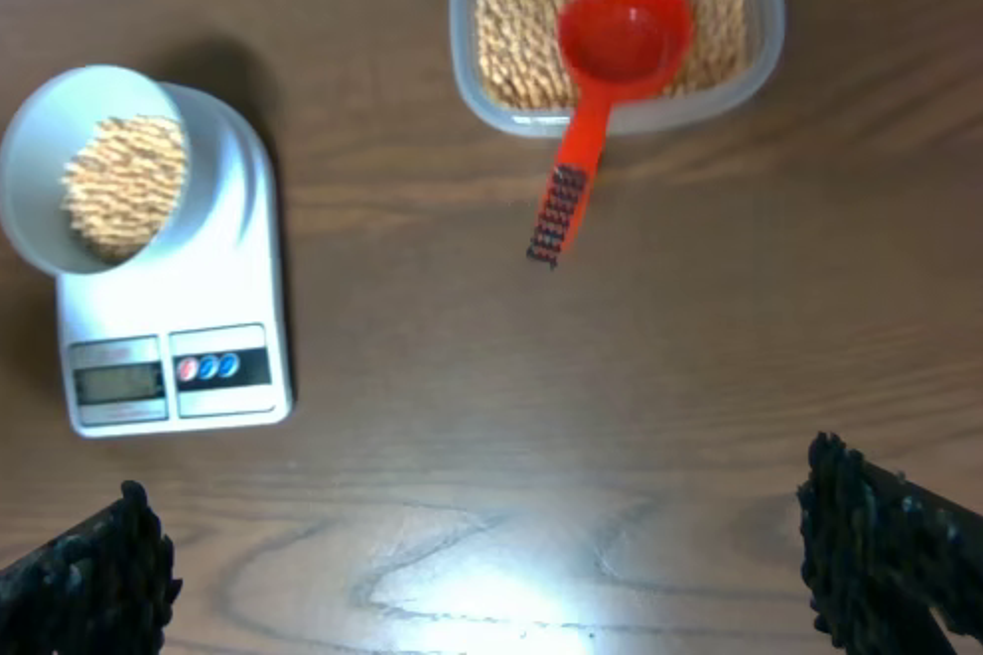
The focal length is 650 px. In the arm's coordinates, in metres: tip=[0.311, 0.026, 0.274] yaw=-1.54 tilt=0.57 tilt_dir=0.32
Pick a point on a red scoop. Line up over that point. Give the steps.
Red scoop: at (628, 16)
Going straight down, the gripper lands at: (552, 410)
Offset right in the picture ~ 0.043 m
Offset up in the picture ~ 0.204 m
Picture right, in the arm's axes = (cos(yaw), sin(yaw)) = (cos(-1.54), sin(-1.54)) = (0.031, -1.000)
Picture up, in the arm's axes = (-sin(yaw), cos(yaw)) = (1.000, 0.031)
Move = offset right * picture right + offset up * picture up = 0.043 * (0.031, -1.000) + 0.204 * (1.000, 0.031) = (0.205, -0.037) m
Target = tip + move = (0.311, 0.026) + (0.205, -0.037) = (0.516, -0.011) m
Length of the move = sqrt(0.205**2 + (-0.037)**2) = 0.208 m
Lined up already (within 0.02 m)? 0.208 >= 0.02, so no
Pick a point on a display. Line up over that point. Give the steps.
Display: at (124, 384)
Going straight down, the gripper lands at: (552, 410)
Offset right in the picture ~ -0.271 m
Offset up in the picture ~ 0.011 m
Picture right, in the arm's axes = (cos(yaw), sin(yaw)) = (cos(-1.54), sin(-1.54)) = (0.031, -1.000)
Picture up, in the arm's axes = (-sin(yaw), cos(yaw)) = (1.000, 0.031)
Move = offset right * picture right + offset up * picture up = -0.271 * (0.031, -1.000) + 0.011 * (1.000, 0.031) = (0.003, 0.271) m
Target = tip + move = (0.311, 0.026) + (0.003, 0.271) = (0.314, 0.297) m
Length of the move = sqrt(0.003**2 + 0.271**2) = 0.271 m
Lined up already (within 0.02 m)? 0.271 >= 0.02, so no
